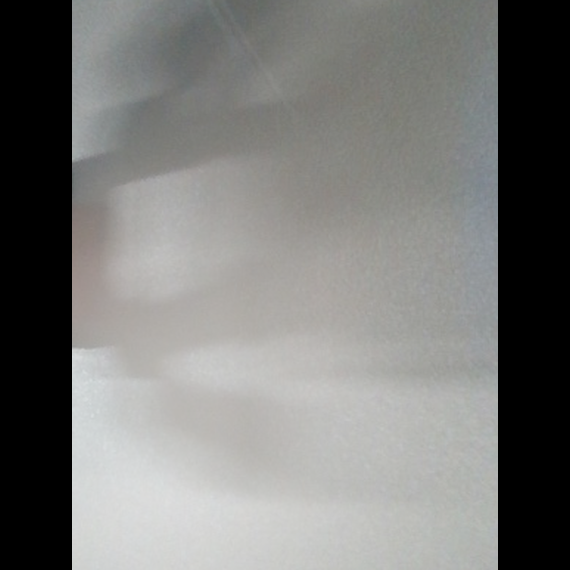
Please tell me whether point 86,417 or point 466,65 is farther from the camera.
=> point 86,417
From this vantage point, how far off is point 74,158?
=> 0.151 metres
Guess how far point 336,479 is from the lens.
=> 0.129 metres
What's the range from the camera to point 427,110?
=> 0.127 metres
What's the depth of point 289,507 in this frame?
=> 0.132 metres
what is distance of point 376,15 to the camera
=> 0.131 metres
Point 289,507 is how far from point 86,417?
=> 0.058 metres
